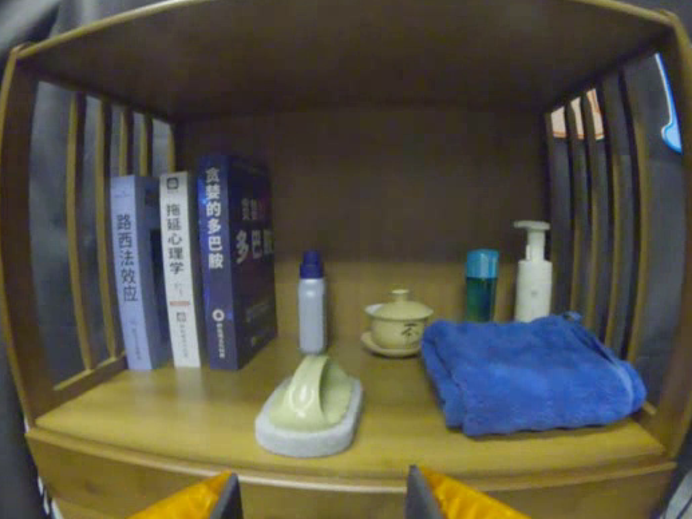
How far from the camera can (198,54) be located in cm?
36.6

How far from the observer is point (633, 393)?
287 mm

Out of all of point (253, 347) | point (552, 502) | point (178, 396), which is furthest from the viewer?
point (253, 347)

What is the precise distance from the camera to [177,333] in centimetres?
47.4

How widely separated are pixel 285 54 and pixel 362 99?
183mm

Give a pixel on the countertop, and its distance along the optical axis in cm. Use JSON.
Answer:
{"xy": [170, 422], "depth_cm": 33.1}

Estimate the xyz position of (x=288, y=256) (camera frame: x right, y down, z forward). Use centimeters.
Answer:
(-8.1, -0.6, 62.0)

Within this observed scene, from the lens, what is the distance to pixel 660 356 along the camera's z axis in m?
0.646

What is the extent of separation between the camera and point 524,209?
0.586 metres

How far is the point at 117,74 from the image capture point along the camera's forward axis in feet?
1.235

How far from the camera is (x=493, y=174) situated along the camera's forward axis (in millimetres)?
586

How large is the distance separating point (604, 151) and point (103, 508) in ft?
2.039

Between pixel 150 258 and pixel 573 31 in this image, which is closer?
pixel 573 31

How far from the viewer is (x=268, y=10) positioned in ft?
0.966

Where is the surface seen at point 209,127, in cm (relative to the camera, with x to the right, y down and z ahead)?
(-20.0, -23.2, 61.2)

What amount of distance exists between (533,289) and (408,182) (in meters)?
0.235

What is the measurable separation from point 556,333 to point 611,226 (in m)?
0.138

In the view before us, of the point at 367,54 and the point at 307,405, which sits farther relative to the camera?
the point at 367,54
